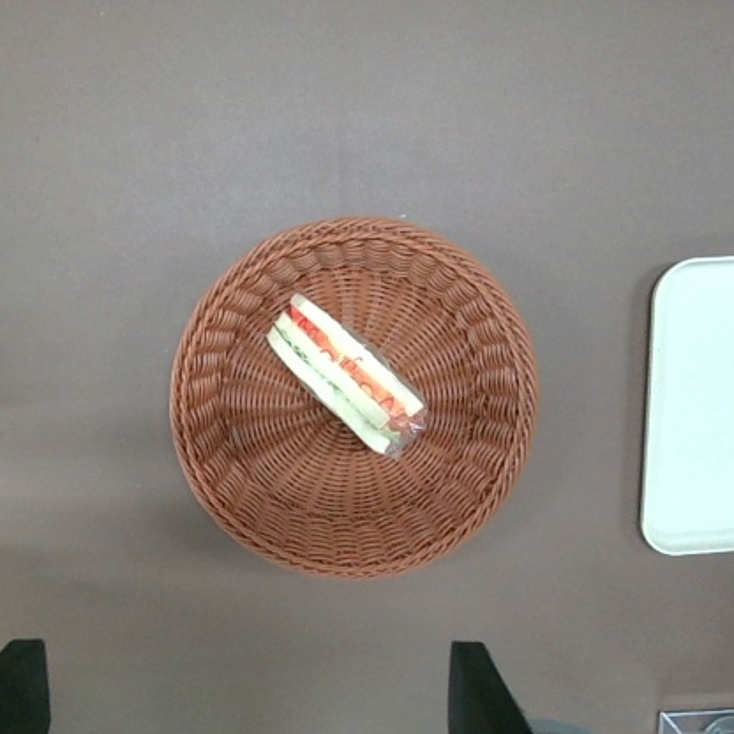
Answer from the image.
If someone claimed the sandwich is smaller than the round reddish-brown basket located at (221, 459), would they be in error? no
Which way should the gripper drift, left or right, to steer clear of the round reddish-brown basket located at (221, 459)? right
